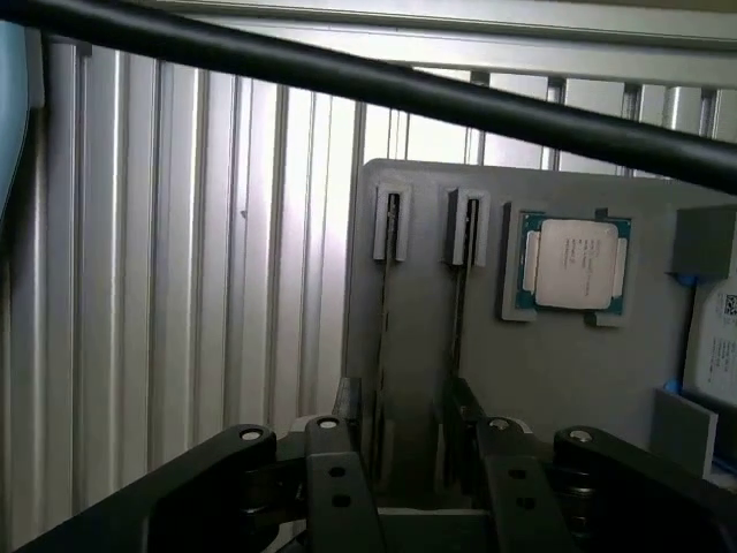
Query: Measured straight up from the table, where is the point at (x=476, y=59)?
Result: 0.0 centimeters
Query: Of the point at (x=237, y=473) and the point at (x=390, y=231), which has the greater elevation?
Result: the point at (x=237, y=473)
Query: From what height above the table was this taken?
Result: 23.6 centimeters
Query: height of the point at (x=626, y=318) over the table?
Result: 1.8 centimeters
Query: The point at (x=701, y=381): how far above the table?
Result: 2.6 centimeters
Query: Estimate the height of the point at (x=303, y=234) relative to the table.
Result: 0.0 centimeters
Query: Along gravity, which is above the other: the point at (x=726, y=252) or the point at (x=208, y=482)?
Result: the point at (x=208, y=482)
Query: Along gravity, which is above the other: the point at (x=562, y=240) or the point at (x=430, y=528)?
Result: the point at (x=430, y=528)
